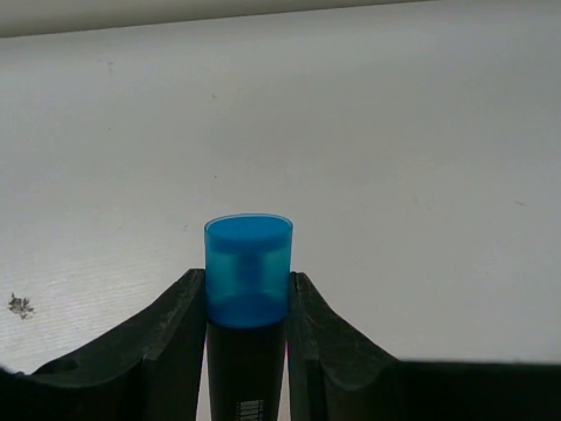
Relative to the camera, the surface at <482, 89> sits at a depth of 46.8 cm.
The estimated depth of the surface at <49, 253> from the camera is 35.7 cm.
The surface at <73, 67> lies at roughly 42.3 cm from the camera.
